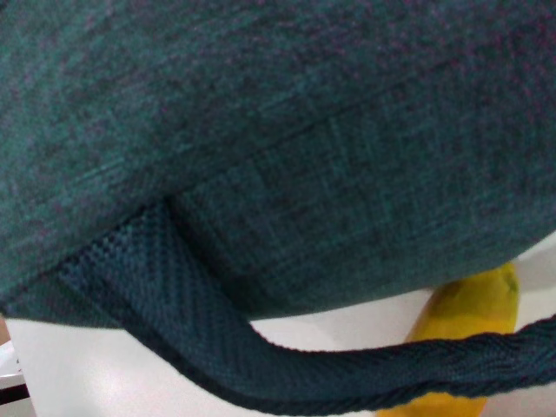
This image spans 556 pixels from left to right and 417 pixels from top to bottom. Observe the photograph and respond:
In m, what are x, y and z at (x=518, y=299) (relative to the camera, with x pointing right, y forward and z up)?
(0.092, 0.208, -0.035)

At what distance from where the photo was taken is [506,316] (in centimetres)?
19.9

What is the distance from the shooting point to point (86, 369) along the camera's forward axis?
0.914 feet

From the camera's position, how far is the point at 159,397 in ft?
0.880

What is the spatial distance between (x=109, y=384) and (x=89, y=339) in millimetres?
26

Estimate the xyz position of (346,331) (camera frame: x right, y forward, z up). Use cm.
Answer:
(2.9, 24.3, -5.6)

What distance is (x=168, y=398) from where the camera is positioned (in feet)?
0.876

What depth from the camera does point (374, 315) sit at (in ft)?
0.791

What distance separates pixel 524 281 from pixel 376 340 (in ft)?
0.222

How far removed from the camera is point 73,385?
0.917 ft

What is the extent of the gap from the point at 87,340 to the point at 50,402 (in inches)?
1.52

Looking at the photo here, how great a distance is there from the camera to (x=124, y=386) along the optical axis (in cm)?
27.3

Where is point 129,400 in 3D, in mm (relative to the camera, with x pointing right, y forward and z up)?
(-79, 272, -97)

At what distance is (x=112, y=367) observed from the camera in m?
0.275

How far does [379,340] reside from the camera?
0.783 feet
